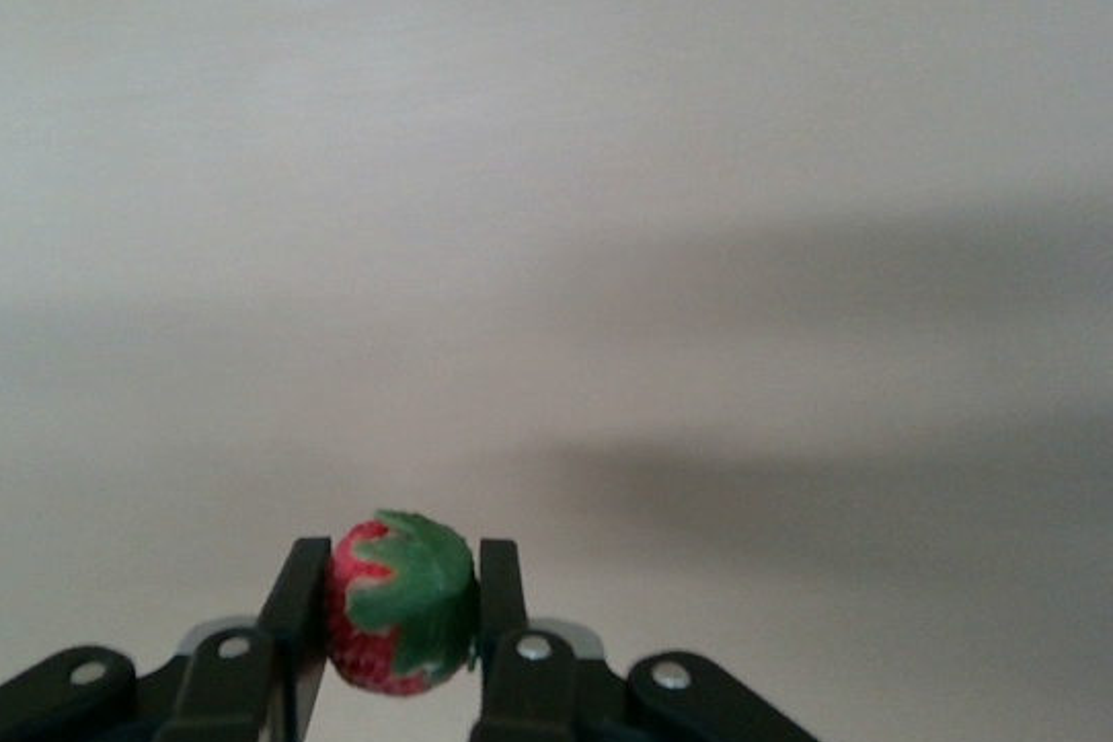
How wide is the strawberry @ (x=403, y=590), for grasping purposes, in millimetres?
26 mm

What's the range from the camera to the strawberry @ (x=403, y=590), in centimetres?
I'd say 13.3 cm.

